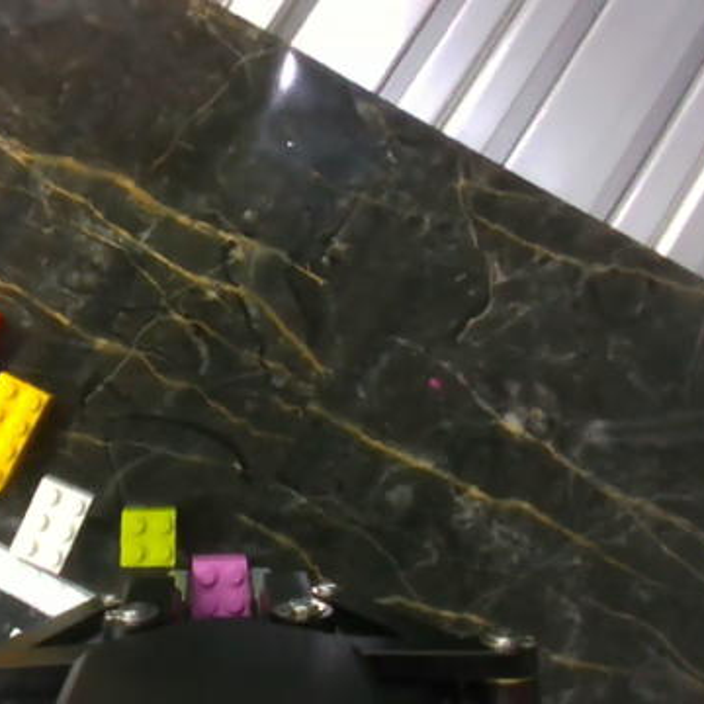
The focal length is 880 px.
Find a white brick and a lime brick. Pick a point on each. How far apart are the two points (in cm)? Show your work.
White brick: pixel (53, 523), depth ≈ 26.2 cm
Lime brick: pixel (147, 536), depth ≈ 26.3 cm
Difference in the image plane ≈ 2.8 cm
Depth difference = 26.3 − 26.2 = 0.1 cm
Straight-line distance = √(difference in the image plane² + depth difference²) = √(2.8² + 0.1²) = 2.8 cm
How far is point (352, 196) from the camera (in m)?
0.282
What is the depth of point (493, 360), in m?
0.282
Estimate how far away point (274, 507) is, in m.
0.275
